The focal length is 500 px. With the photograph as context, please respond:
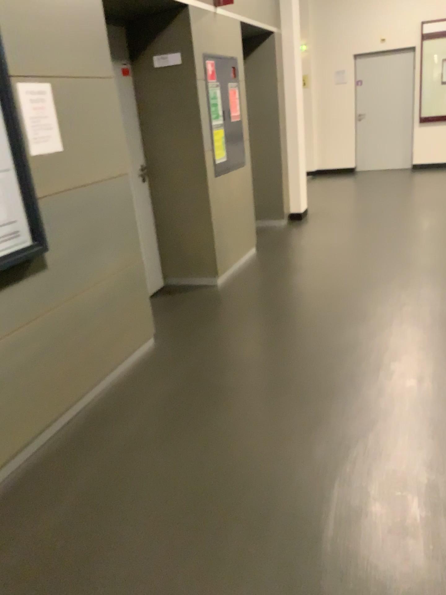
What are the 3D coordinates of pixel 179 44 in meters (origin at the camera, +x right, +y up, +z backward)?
(-0.31, 1.77, -3.59)

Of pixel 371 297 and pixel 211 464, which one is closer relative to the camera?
pixel 211 464

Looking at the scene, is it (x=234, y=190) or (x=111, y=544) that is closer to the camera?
(x=111, y=544)

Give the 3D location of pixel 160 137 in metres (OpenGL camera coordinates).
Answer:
(-0.48, 1.20, -3.89)

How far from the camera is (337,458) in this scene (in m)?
2.05

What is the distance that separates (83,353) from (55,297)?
0.37 meters

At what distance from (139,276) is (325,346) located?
1.19 metres

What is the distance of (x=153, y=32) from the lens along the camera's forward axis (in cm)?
361

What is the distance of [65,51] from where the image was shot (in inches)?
92.4

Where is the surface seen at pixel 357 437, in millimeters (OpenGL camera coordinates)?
(587, -631, -2162)

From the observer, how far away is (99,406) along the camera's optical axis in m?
2.60

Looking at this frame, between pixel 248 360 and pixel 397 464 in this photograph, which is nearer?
pixel 397 464

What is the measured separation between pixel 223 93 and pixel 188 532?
3527mm

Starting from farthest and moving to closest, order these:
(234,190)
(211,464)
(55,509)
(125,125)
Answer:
(234,190) > (125,125) > (211,464) > (55,509)

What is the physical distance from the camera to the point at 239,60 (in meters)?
4.41

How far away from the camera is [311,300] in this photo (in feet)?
12.0

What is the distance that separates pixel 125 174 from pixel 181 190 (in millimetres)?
1096

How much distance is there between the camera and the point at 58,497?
6.56 feet

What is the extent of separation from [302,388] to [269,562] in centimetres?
107

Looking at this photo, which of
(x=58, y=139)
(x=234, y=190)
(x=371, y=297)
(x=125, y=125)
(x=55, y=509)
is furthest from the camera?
(x=234, y=190)

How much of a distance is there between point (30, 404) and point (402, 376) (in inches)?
71.7

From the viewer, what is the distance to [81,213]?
2529 millimetres

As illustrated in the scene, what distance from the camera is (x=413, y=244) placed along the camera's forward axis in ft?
15.4
